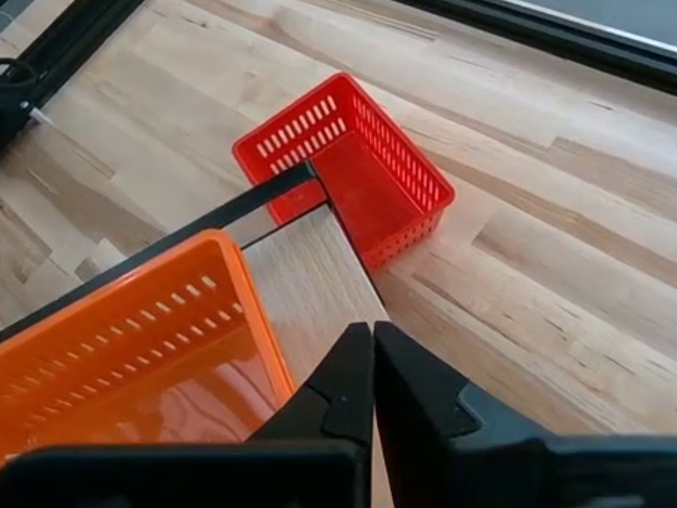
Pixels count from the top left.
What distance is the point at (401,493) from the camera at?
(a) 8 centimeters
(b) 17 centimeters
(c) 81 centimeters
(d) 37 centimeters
a
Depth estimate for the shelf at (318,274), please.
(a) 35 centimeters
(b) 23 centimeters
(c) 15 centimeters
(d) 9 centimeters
b
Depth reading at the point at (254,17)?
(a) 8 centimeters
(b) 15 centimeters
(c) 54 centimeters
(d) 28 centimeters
c
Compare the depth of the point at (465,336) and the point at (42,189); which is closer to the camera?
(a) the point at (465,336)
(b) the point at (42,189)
a
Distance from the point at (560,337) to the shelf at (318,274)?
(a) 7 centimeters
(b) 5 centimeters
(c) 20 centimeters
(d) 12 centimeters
c
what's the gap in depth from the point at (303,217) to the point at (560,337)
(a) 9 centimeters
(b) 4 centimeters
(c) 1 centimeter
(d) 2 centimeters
a
